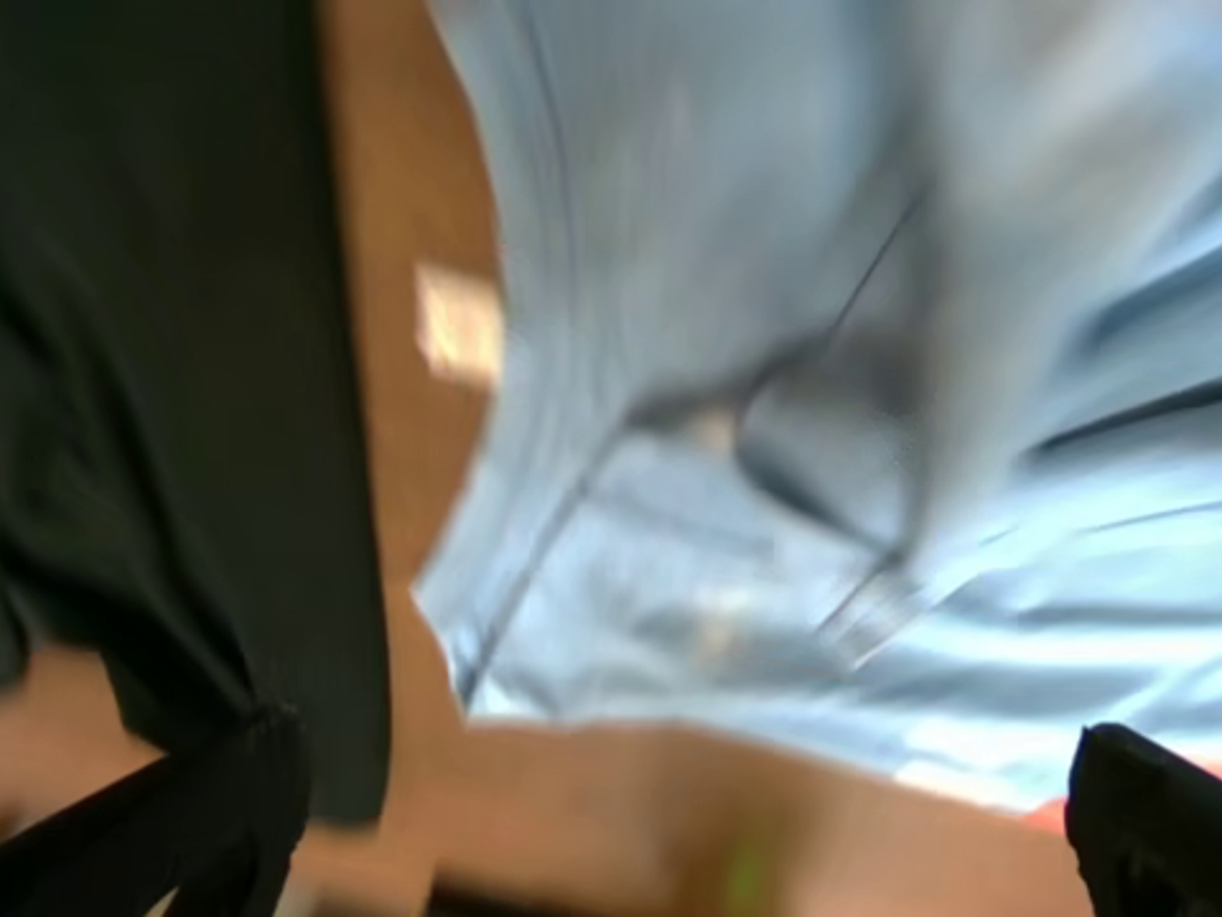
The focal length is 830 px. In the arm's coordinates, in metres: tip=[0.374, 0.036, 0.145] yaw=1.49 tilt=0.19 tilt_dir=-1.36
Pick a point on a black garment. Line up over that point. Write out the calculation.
Black garment: at (123, 495)
Going straight down, the gripper lands at: (791, 335)
Gap right in the picture ~ -0.222 m
Gap up in the picture ~ -0.074 m
Picture right, in the arm's axes = (cos(yaw), sin(yaw)) = (cos(1.49), sin(1.49)) = (0.081, 0.997)
Picture up, in the arm's axes = (-sin(yaw), cos(yaw)) = (-0.997, 0.081)
Move = gap right * picture right + gap up * picture up = -0.222 * (0.081, 0.997) + (-0.074) * (-0.997, 0.081) = (0.056, -0.227) m
Target = tip + move = (0.374, 0.036) + (0.056, -0.227) = (0.430, -0.191) m
Length of the move = sqrt(0.056**2 + (-0.227)**2) = 0.234 m
Already lined up (within 0.02 m)? 0.234 >= 0.02, so no
